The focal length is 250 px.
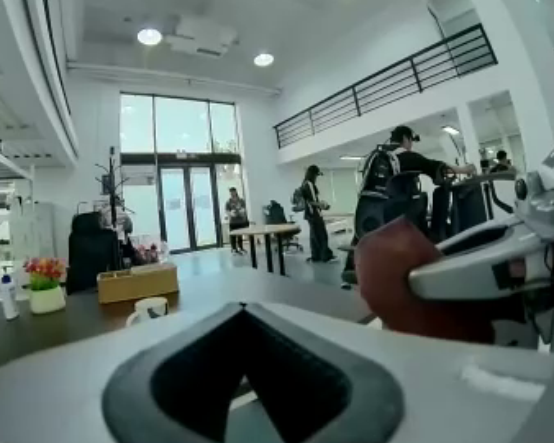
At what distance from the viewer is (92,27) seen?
3.308 m

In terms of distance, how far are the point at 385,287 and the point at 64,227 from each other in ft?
18.482

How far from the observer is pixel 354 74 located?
473.6 cm

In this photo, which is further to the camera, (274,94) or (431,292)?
(274,94)

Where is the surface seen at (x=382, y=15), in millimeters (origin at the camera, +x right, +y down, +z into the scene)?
(2374, -4086, 3929)

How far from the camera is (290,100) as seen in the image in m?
6.346

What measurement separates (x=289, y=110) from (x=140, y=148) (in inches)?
162.39

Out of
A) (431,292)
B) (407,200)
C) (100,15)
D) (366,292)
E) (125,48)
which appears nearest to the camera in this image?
(431,292)

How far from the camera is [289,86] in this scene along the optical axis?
6.308 m

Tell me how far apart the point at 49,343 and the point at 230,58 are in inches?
262.12

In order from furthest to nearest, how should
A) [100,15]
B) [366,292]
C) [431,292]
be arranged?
[100,15], [366,292], [431,292]

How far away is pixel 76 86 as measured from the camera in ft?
12.634

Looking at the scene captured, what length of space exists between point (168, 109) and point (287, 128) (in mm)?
3331

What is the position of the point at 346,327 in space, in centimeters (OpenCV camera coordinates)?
(2.6, 3.9, 8.9)

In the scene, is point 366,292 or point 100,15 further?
point 100,15

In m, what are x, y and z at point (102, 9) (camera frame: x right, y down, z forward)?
(-3.322, -4.095, 2.950)

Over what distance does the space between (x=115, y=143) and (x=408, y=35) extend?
6.531 metres

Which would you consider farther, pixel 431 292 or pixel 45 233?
pixel 45 233

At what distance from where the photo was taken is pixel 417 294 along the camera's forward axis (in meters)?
0.186

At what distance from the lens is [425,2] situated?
3247 millimetres

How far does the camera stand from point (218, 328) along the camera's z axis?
0.301 ft

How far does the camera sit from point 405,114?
420.4 cm

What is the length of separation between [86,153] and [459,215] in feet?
20.498
